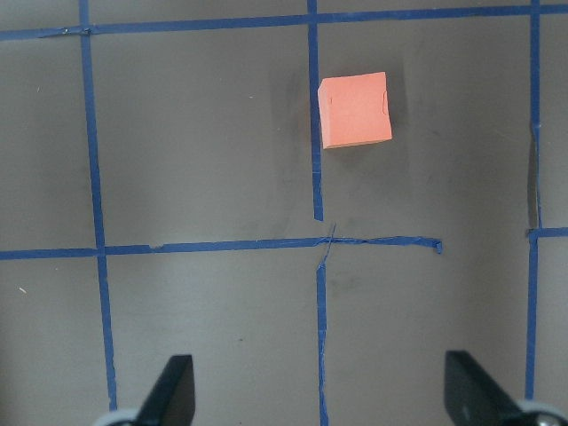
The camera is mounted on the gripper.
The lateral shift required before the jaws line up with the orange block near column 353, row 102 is 5.0 cm to the right.
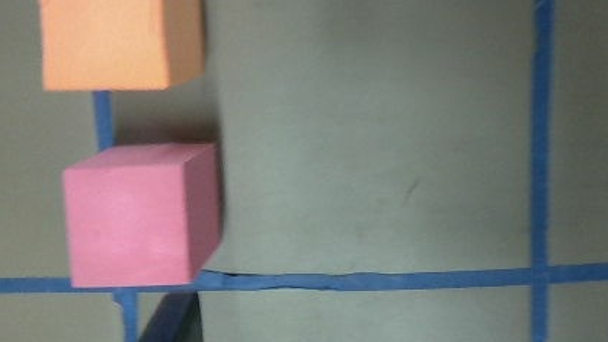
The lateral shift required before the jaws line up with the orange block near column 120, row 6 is 11.8 cm to the left.
